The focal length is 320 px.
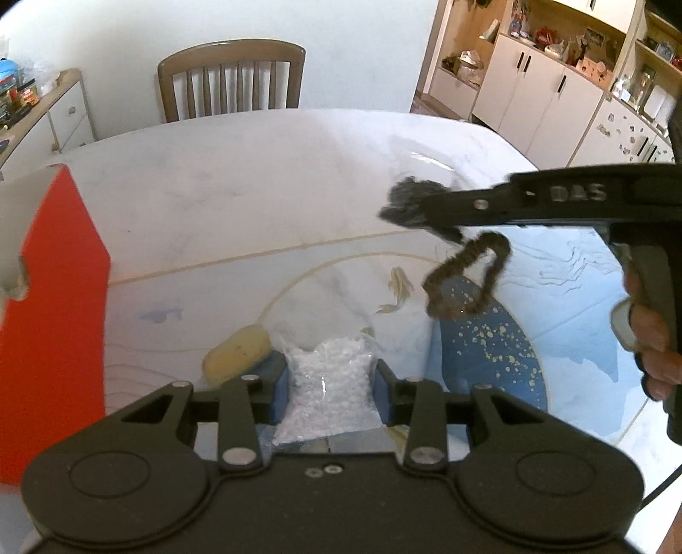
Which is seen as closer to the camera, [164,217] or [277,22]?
[164,217]

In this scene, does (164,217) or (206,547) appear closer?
(206,547)

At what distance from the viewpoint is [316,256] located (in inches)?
10.64

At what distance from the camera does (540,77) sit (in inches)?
56.14

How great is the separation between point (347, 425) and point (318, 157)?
0.320 metres

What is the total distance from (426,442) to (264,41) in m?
1.023

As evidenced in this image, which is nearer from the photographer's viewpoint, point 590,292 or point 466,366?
point 466,366

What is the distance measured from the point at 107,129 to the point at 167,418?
1218 millimetres

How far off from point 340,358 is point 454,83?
2.943 metres

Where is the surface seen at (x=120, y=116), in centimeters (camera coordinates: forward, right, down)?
(79.6, -74.4, -60.6)

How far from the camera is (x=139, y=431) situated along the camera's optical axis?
60 mm

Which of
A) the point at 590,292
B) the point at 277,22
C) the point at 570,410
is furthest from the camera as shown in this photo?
the point at 277,22

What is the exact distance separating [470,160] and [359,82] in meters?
0.864

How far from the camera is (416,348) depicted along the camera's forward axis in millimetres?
231

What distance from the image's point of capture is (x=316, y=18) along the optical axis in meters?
0.775

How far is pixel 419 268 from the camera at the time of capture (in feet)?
0.912

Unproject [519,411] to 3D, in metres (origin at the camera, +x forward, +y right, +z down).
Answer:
(0.077, 0.054, 0.035)

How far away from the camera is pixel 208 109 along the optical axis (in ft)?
2.756

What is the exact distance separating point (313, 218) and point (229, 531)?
281 mm

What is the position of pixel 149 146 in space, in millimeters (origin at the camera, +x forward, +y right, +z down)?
(351, -255, -199)

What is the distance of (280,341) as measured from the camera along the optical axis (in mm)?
221

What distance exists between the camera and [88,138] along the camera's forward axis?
28.86 inches

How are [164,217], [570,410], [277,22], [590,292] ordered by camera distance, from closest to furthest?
[570,410], [164,217], [590,292], [277,22]
